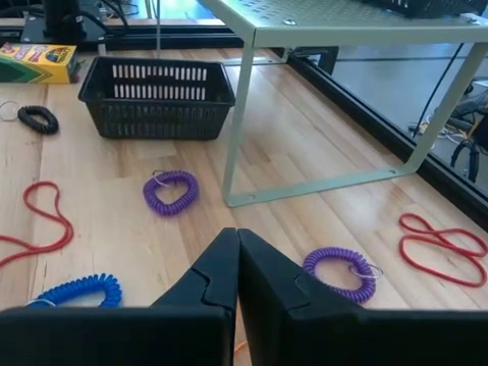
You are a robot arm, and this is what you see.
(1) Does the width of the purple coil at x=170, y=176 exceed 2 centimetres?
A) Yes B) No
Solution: A
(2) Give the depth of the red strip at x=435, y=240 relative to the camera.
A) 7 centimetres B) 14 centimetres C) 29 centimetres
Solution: C
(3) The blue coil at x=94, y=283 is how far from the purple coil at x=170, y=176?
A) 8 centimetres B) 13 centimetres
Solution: B
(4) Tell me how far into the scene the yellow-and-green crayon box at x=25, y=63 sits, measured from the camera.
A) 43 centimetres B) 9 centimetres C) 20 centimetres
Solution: A
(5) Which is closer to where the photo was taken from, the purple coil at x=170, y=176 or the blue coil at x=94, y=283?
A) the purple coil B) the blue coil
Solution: B
